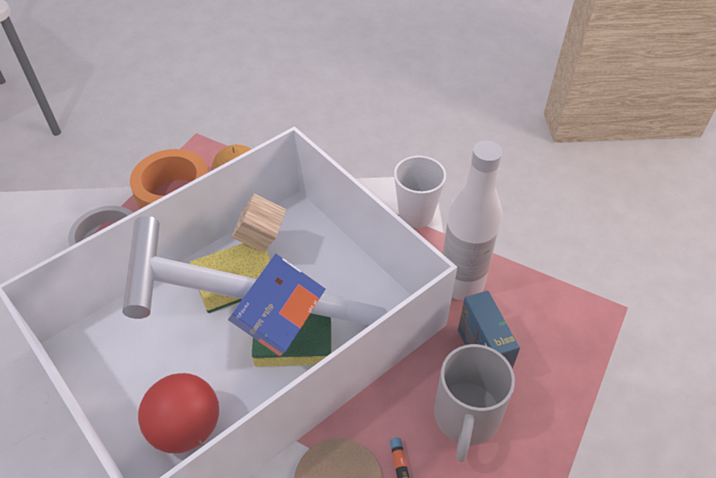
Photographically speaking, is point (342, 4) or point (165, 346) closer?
point (165, 346)

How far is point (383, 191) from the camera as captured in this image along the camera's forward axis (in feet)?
3.22

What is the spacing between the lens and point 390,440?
28.95 inches

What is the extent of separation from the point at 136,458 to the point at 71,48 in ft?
7.20

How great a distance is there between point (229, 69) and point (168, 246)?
1718mm

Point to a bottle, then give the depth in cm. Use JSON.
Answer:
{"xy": [474, 222], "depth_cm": 75.0}

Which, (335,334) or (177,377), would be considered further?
(335,334)

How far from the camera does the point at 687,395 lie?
1641mm

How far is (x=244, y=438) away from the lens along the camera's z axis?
2.145 feet

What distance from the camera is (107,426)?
0.75 metres

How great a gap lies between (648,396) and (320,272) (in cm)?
111.5

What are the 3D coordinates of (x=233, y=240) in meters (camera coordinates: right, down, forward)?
(-0.168, 0.002, 0.920)

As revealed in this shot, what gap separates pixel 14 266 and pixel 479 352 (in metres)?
0.61

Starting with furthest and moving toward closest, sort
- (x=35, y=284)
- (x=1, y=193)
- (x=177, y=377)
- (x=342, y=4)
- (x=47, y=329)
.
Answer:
(x=342, y=4), (x=1, y=193), (x=47, y=329), (x=35, y=284), (x=177, y=377)

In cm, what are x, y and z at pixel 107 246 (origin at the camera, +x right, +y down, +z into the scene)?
(-29.3, 0.9, 79.5)

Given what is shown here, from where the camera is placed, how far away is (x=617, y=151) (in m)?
2.17

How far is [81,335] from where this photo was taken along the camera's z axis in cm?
82.6

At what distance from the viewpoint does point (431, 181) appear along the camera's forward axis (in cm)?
92.6

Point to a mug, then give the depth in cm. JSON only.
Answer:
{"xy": [473, 388], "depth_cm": 78.0}
